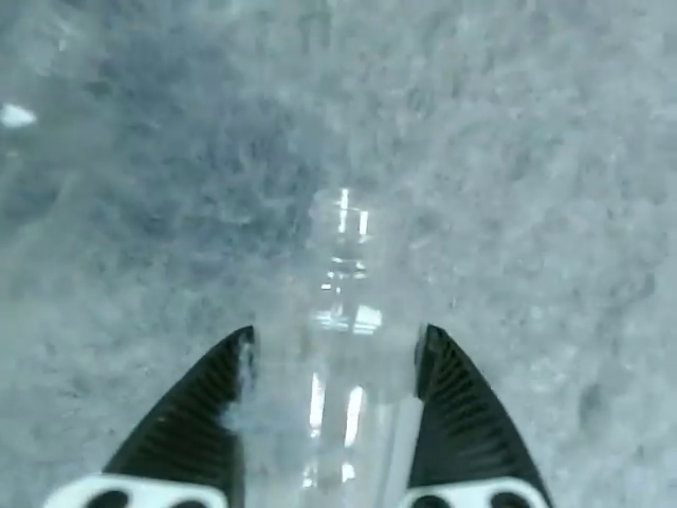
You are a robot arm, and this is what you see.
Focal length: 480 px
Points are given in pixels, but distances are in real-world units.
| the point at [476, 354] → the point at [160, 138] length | 0.117 m |
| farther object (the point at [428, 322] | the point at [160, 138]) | the point at [428, 322] |
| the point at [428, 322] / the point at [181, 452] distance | 0.090 m |
